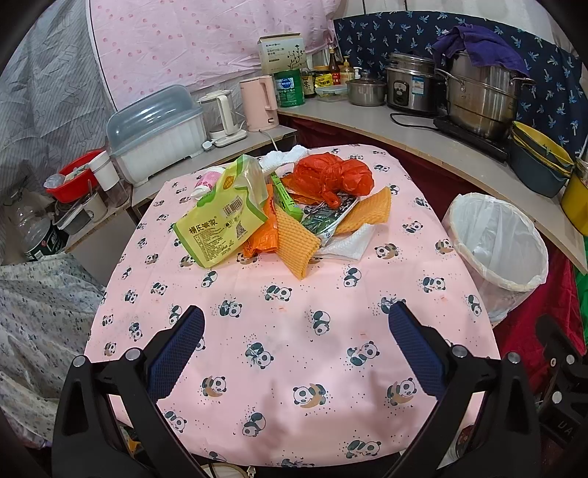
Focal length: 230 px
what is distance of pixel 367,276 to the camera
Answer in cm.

The depth of pixel 367,276 is 30.4 cm.

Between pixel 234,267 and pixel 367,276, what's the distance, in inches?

Measured in 3D, the distance from pixel 234,267 to pixel 367,276 is 8.0 in.

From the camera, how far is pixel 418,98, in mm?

Pixel 418,98 lies at roughly 663 mm from the camera.

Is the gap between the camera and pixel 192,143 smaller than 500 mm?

no

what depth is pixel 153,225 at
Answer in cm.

In this image, the depth of pixel 153,225 is roughly 48.2 cm.

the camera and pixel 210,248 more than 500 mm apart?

no

